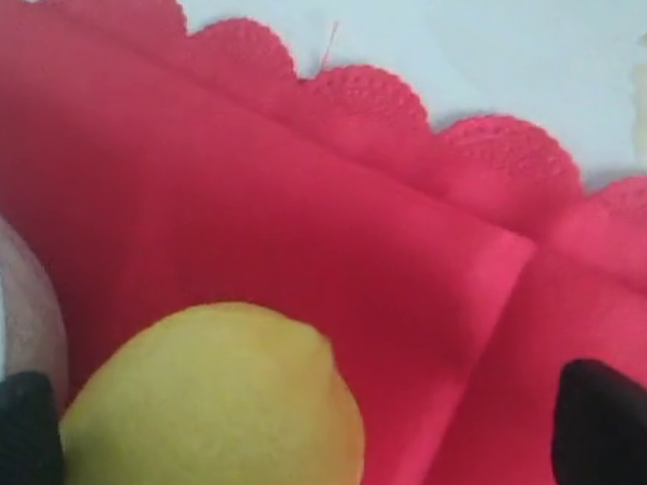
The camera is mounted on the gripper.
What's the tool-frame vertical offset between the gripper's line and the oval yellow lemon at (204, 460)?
Down by 0.2 cm

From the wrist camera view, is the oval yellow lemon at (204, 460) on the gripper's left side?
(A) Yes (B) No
A

